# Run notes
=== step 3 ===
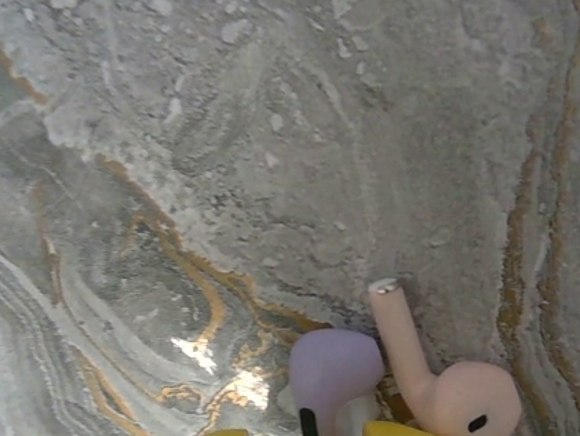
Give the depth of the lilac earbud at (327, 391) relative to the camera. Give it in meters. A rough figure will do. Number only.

0.09

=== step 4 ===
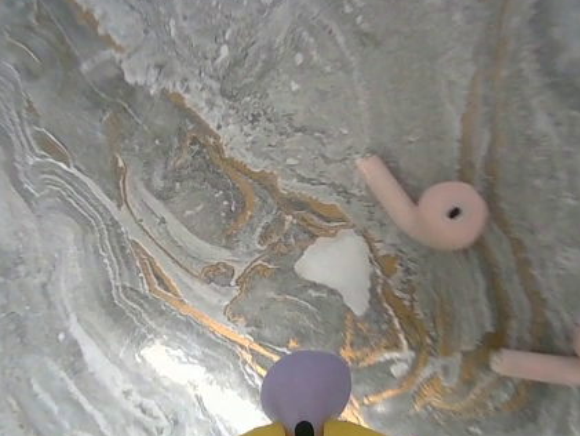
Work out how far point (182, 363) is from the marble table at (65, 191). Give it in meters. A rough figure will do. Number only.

0.06

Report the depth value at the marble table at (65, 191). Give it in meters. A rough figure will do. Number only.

0.16

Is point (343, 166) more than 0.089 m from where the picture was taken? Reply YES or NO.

YES.

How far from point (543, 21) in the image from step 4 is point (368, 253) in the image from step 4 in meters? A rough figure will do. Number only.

0.07

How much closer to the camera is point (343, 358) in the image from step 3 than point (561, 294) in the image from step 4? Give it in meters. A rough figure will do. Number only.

0.03

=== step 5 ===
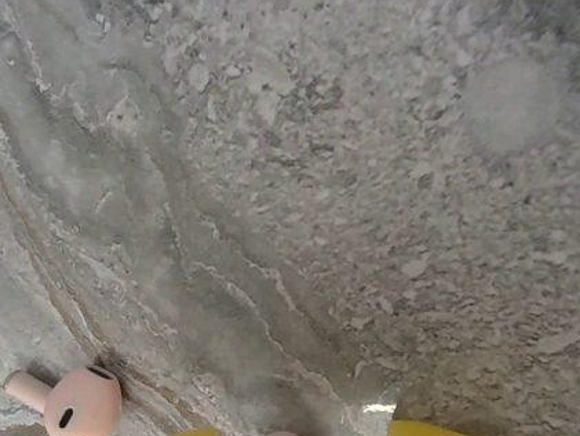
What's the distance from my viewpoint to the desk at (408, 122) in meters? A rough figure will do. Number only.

0.08

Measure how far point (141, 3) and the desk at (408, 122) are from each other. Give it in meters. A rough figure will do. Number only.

0.05

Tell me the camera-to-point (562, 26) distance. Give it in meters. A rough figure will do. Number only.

0.07

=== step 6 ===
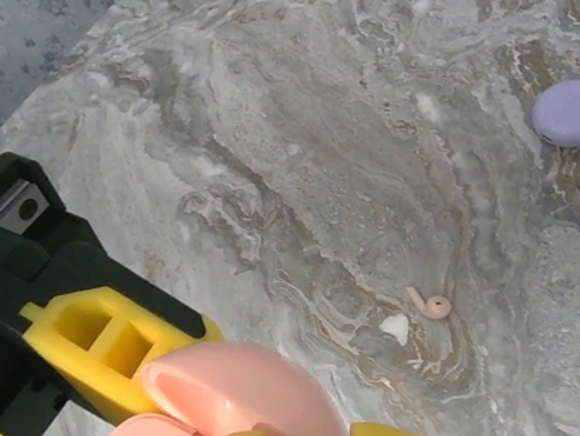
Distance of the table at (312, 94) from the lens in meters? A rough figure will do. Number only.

0.48

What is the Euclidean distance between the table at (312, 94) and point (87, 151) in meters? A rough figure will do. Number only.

0.24

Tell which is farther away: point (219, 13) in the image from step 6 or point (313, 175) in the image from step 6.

point (219, 13) in the image from step 6

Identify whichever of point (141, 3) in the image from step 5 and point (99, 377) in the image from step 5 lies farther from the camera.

point (99, 377) in the image from step 5

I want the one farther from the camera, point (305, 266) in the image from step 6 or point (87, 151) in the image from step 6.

point (87, 151) in the image from step 6

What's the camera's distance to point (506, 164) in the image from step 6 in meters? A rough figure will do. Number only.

0.38

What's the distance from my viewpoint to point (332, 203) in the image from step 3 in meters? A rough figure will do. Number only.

0.10

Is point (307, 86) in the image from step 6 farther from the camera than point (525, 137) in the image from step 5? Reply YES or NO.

YES.

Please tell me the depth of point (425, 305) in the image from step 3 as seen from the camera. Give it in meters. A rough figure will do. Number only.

0.09

